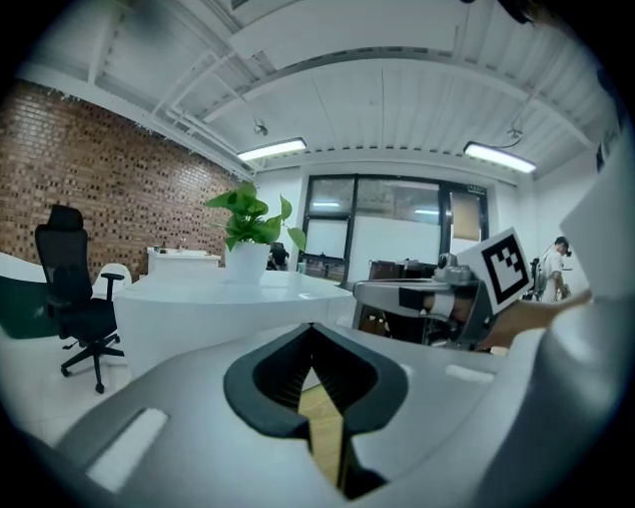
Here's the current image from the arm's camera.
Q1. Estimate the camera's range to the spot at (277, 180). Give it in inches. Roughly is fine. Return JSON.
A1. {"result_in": 114}

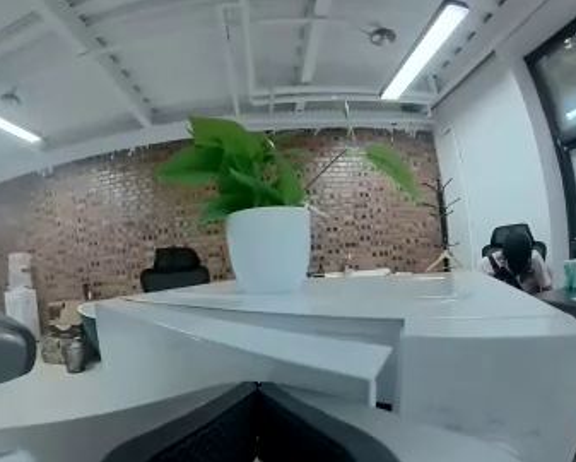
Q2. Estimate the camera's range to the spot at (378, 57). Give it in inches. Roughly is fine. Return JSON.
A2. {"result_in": 92}

